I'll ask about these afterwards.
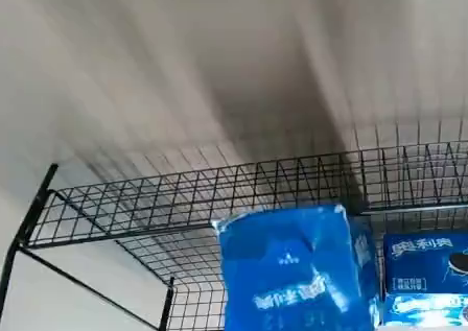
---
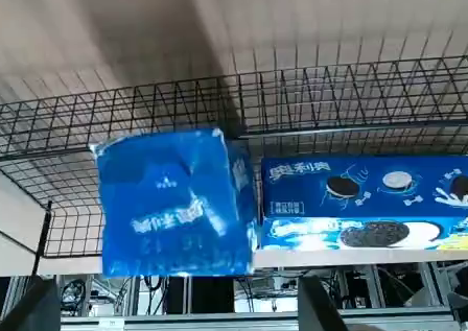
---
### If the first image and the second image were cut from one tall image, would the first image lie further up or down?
up

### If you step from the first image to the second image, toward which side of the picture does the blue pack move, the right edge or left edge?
left edge

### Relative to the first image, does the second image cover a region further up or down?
down

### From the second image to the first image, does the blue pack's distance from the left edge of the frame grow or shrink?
grow

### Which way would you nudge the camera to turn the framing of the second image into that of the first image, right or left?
left

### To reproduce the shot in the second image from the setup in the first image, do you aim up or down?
down

